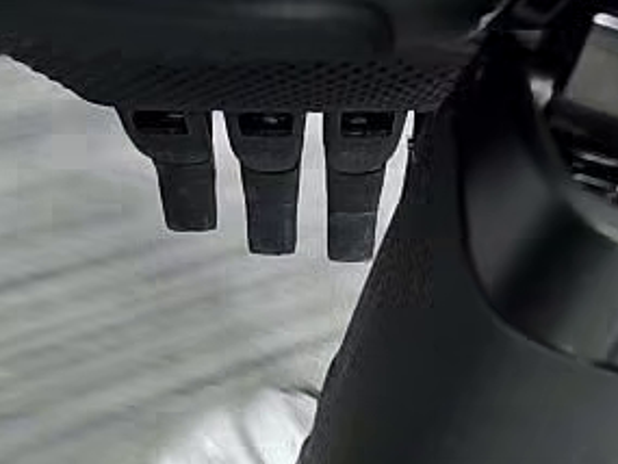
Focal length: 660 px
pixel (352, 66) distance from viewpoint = 63 millimeters
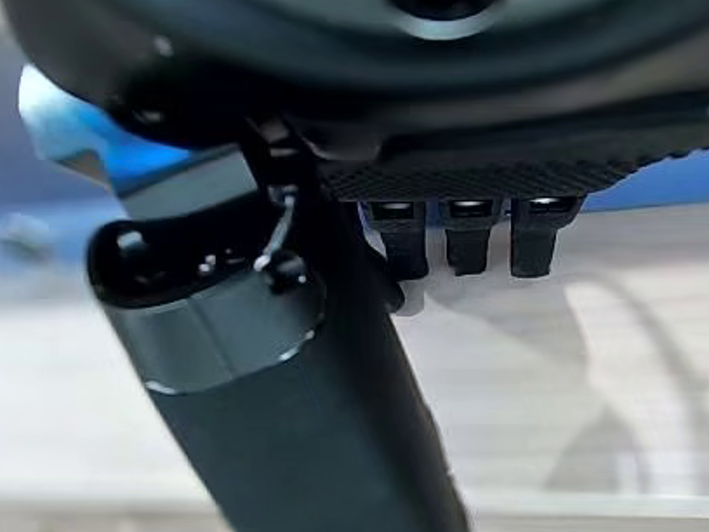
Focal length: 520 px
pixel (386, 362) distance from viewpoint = 73 millimeters
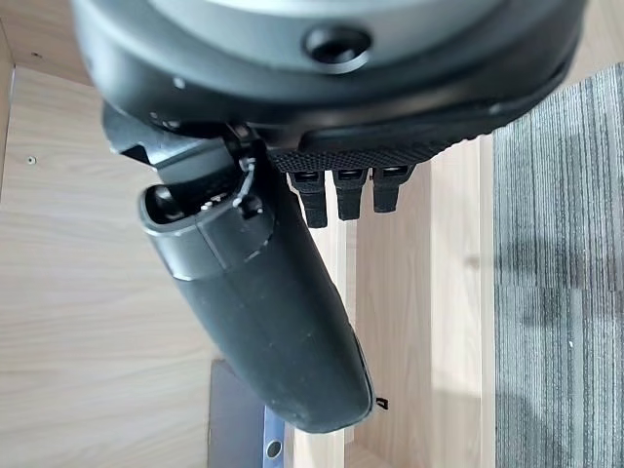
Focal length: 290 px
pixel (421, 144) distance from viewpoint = 63 millimeters
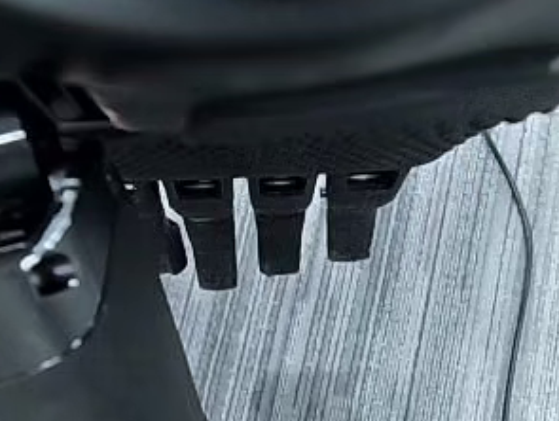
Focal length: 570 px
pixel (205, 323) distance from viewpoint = 536 millimeters
